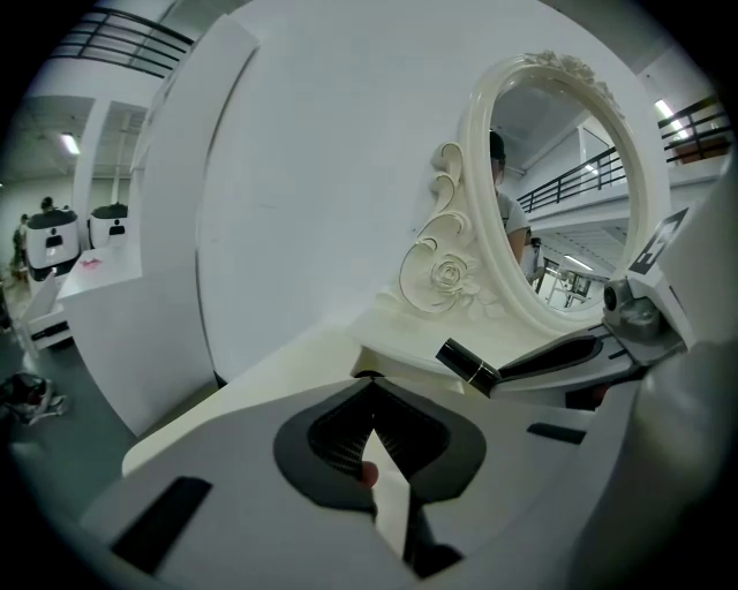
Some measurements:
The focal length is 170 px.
What's the depth of pixel x=367, y=150 in this frame? I need it in centimeters. I'd say 30.2 cm.
What's the depth of pixel x=453, y=221 in this frame? I need it in centimeters. I'd say 26.0 cm.
What's the depth of pixel x=303, y=179 in this frame? I need it in centimeters. I'd say 35.7 cm.
What's the depth of the held lipstick located at x=465, y=362 in this frame? I need it in centimeters. I'd say 13.6 cm.
What's the depth of pixel x=268, y=205 in this frame? I need it in centimeters. I'd say 40.2 cm.
What's the depth of pixel x=271, y=308 in this frame? I need it in centimeters. I'd say 47.2 cm.
For the log: distance between the held lipstick located at x=465, y=362 and pixel x=268, y=205? I need it in centimeters. Best guess: 53.9 cm.
How far from the camera would you say pixel x=407, y=234 is? I need it in centimeters. Looks like 32.4 cm.
